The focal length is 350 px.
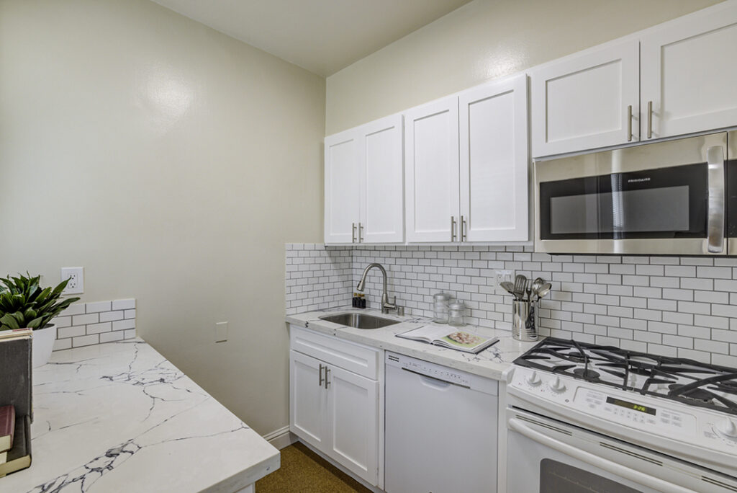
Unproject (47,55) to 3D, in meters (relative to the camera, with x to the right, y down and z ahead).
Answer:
(-1.50, -0.89, 1.63)

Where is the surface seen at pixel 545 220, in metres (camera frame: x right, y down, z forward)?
(0.78, -0.11, 1.53)

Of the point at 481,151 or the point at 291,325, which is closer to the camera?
the point at 481,151

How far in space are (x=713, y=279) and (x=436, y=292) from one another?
134 centimetres

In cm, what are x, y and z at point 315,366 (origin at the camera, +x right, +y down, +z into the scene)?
(-35, 79, 230)

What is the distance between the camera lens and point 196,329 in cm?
210

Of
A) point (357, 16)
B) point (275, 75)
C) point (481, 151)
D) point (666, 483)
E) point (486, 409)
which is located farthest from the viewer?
point (275, 75)

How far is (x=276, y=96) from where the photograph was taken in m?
2.49

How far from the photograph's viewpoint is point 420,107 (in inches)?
79.7

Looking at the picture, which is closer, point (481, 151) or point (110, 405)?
point (110, 405)

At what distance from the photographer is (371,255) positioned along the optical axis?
2799 mm

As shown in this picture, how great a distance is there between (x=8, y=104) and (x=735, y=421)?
9.48ft

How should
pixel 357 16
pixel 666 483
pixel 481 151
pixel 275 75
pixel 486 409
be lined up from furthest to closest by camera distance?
pixel 275 75 > pixel 357 16 > pixel 481 151 > pixel 486 409 > pixel 666 483

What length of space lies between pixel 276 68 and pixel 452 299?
2027mm

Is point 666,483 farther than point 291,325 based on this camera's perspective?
No

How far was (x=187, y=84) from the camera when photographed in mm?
2070

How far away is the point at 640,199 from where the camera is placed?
131 centimetres

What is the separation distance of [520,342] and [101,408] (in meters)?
1.74

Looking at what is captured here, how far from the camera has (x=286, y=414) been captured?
2539mm

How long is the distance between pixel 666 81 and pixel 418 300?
1709 mm

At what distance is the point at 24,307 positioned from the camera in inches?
51.8

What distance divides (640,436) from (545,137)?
1172mm

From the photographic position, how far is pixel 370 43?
2371 millimetres
